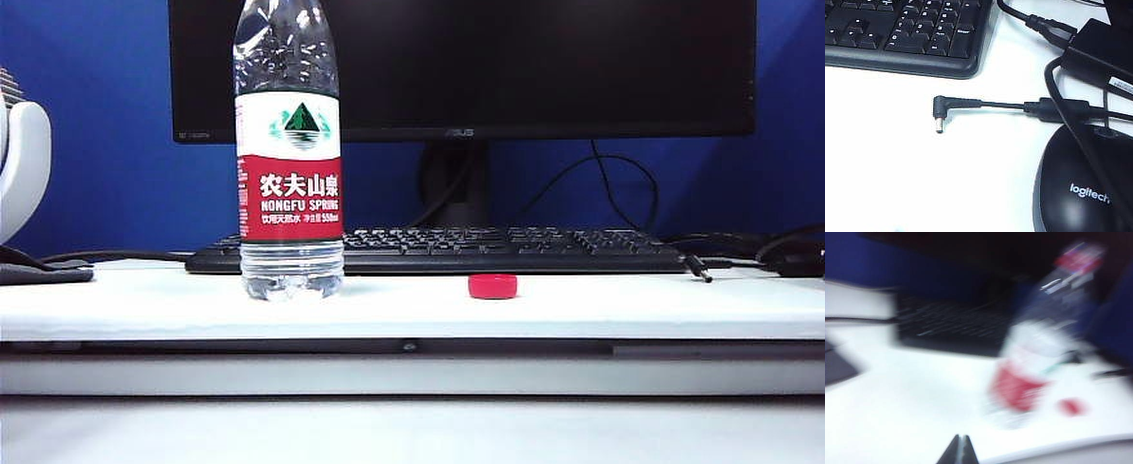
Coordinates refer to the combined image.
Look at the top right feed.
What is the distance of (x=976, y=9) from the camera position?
1.402 ft

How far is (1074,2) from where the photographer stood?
0.51 m

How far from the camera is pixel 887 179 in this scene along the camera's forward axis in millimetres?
293

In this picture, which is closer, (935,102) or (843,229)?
(843,229)

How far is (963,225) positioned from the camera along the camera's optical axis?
27.1 centimetres

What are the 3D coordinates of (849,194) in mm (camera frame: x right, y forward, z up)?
(-85, 282, -51)

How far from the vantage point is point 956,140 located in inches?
12.75

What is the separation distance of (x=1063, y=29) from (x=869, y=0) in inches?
7.68

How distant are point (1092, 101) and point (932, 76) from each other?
0.446ft

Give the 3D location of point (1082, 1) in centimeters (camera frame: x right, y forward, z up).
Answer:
(12.1, 51.3, 13.4)

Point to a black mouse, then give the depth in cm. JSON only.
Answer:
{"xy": [1094, 200], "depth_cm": 24.1}

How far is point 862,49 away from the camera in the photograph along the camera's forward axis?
0.38 m

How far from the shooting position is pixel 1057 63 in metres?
0.38

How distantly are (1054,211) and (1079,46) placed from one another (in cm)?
17.4

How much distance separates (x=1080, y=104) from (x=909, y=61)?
146mm

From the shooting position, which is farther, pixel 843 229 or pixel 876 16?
pixel 876 16

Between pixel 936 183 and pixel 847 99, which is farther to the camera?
pixel 847 99

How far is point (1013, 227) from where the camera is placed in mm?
273
